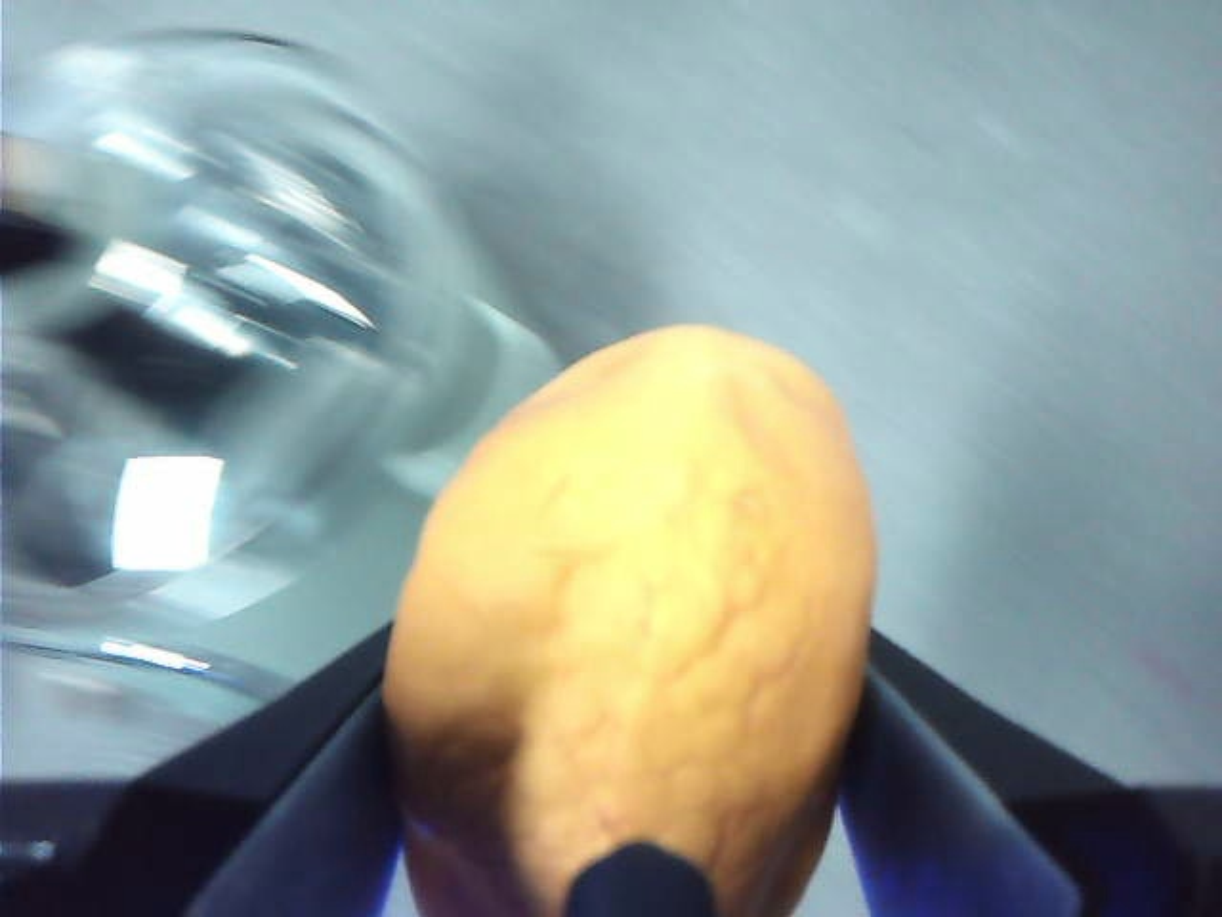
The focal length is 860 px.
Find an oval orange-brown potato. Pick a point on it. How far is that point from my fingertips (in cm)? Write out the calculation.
Where the fingertips would meet: at (625, 621), depth ~ 13.4 cm
Oval orange-brown potato: at (625, 663), depth ~ 9.1 cm
Forward = object depth - fingertip depth = 9.1 - 13.4 = -4.3 cm
Right of the fingertips ~ 0.0 cm
Down from the fingertips ~ -0.4 cm
Distance = sqrt(forward**2 + right**2 + down**2) = sqrt((-4.3)**2 + 0.0**2 + (-0.4)**2) = 4.3 cm
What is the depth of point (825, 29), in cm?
51.5
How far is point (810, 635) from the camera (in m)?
0.098
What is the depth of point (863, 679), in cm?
12.7
